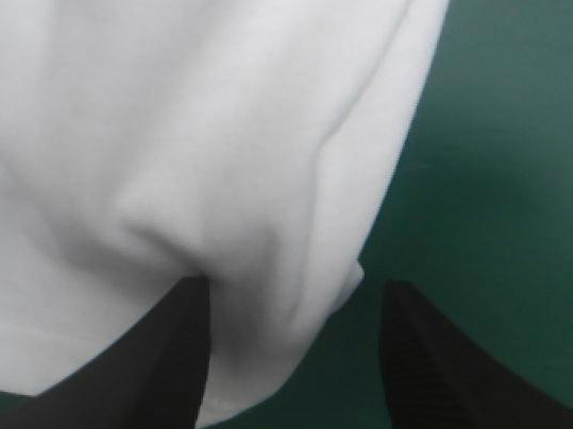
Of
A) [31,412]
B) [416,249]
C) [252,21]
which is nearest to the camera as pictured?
[31,412]

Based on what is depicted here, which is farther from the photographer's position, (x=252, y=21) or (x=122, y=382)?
(x=252, y=21)

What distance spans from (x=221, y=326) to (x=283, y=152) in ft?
0.16

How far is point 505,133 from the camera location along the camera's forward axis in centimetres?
11.7

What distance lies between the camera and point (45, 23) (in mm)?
108

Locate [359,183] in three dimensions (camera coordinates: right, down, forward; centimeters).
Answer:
(1.6, -0.7, 11.5)

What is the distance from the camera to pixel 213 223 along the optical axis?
11.5cm

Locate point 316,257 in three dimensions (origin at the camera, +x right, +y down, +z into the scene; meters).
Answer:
(0.007, 0.010, 0.118)

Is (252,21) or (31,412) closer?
(31,412)

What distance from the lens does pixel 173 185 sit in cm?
11.3

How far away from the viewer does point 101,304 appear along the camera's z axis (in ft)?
0.45

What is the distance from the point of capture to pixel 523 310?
0.443 feet

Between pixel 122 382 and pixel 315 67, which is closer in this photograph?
pixel 122 382

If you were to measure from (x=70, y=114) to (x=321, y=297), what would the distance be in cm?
6.9

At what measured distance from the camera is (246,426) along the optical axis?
158 mm

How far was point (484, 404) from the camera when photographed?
0.07 metres

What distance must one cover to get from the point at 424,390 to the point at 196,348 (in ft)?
0.15

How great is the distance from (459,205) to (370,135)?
0.03 meters

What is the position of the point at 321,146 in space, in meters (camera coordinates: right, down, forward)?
(0.007, -0.014, 0.109)

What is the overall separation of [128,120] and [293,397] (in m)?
0.09

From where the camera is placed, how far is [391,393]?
0.11 m

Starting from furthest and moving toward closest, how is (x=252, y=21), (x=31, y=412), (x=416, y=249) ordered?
(x=416, y=249), (x=252, y=21), (x=31, y=412)

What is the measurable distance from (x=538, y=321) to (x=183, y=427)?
0.09m
